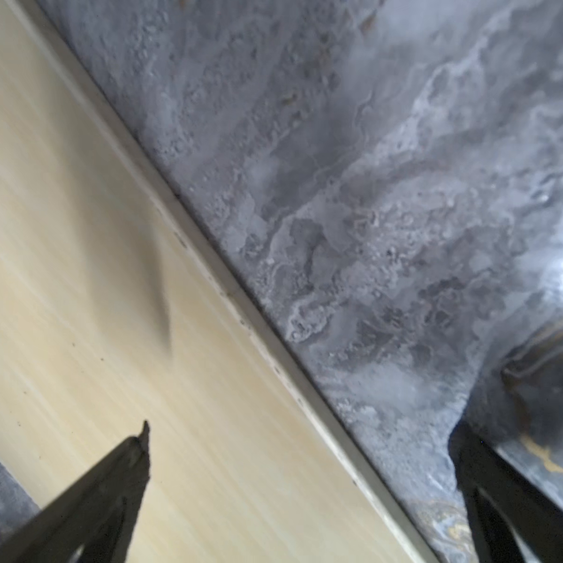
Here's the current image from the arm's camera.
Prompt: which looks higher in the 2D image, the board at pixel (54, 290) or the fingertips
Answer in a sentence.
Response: In the 2D image, the board at pixel (54, 290) appears higher than the fingertips.

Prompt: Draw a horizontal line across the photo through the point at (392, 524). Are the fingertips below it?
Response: No.

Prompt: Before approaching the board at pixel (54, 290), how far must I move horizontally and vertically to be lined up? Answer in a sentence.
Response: 11.6 cm left and 1.8 cm up should do it.

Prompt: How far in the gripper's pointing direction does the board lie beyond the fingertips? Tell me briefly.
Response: Approx. 6.3 cm.

